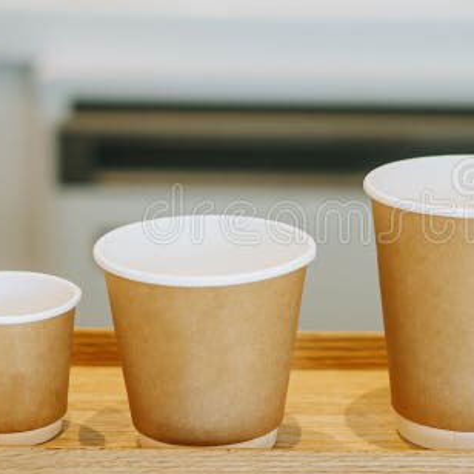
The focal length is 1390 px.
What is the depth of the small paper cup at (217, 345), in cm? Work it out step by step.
Endpoints: (203, 215), (203, 447)
Physical size ≈ 9.2 cm
Apparent size = 447 - 215 = 232 px
Depth = focal length * physical size / apparent size = 1390 * 9.2 / 232 = 55.1 cm
